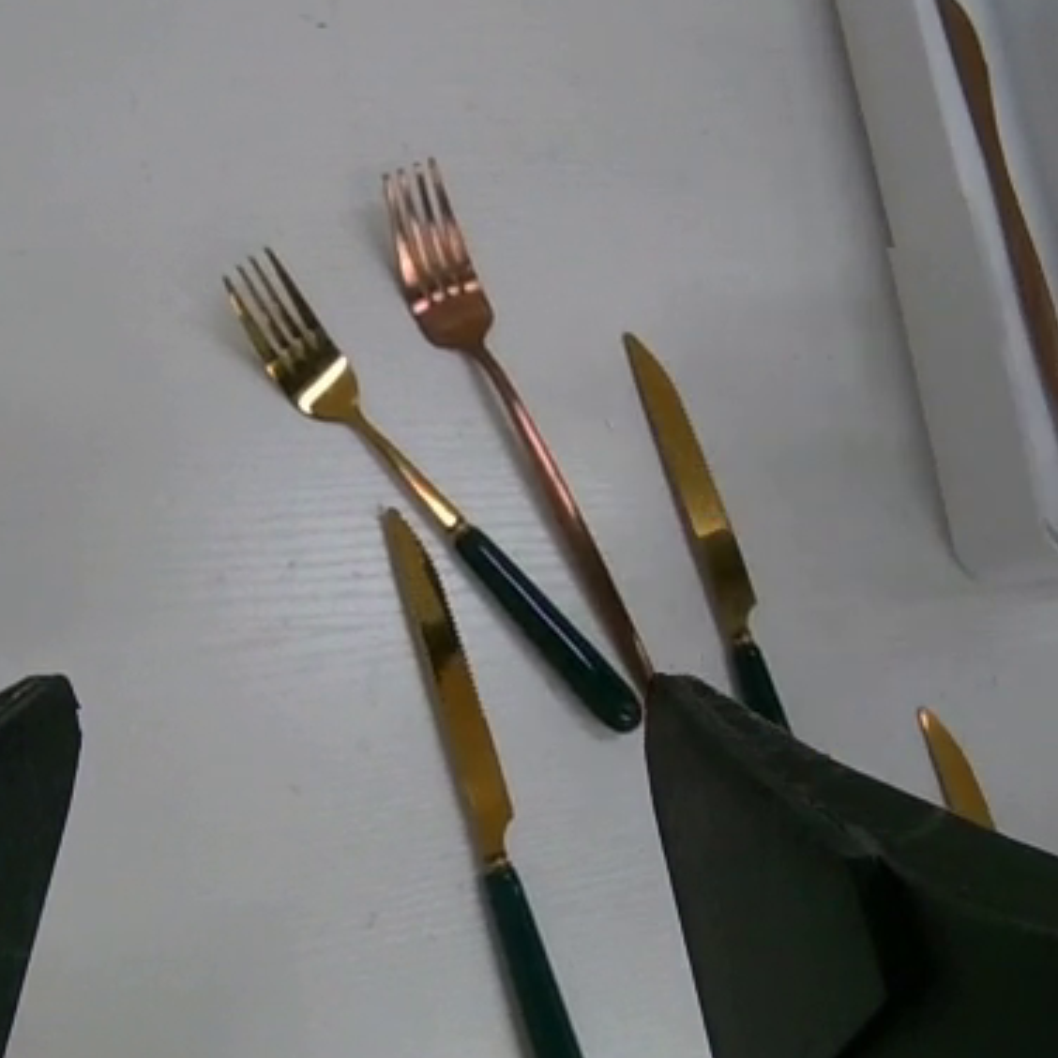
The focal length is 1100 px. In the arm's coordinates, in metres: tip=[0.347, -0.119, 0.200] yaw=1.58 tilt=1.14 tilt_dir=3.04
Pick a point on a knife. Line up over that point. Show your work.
Knife: at (479, 789)
Spot straight below the gripper: (225, 779)
Offset right in the picture: about 0.078 m
Offset up in the picture: about -0.003 m
Picture right, in the arm's axes = (cos(yaw), sin(yaw)) = (cos(1.58), sin(1.58)) = (-0.009, 1.000)
Picture up, in the arm's axes = (-sin(yaw), cos(yaw)) = (-1.000, -0.009)
Move = offset right * picture right + offset up * picture up = 0.078 * (-0.009, 1.000) + (-0.003) * (-1.000, -0.009) = (0.002, 0.078) m
New position = tip + move = (0.347, -0.119) + (0.002, 0.078) = (0.349, -0.041) m
Length of the move = sqrt(0.002^2 + 0.078^2) = 0.078 m
Lined up to begin with (within 0.02 m)? 0.078 >= 0.02, so no
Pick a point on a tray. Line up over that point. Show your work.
Tray: at (952, 310)
Spot straight below the gripper: (225, 779)
Offset right in the picture: about 0.252 m
Offset up in the picture: about 0.166 m
Picture right, in the arm's axes = (cos(yaw), sin(yaw)) = (cos(1.58), sin(1.58)) = (-0.009, 1.000)
Picture up, in the arm's axes = (-sin(yaw), cos(yaw)) = (-1.000, -0.009)
Move = offset right * picture right + offset up * picture up = 0.252 * (-0.009, 1.000) + 0.166 * (-1.000, -0.009) = (-0.168, 0.251) m
New position = tip + move = (0.347, -0.119) + (-0.168, 0.251) = (0.179, 0.132) m
Length of the move = sqrt((-0.168)^2 + 0.251^2) = 0.302 m
Lined up to begin with (within 0.02 m)? 0.302 >= 0.02, so no
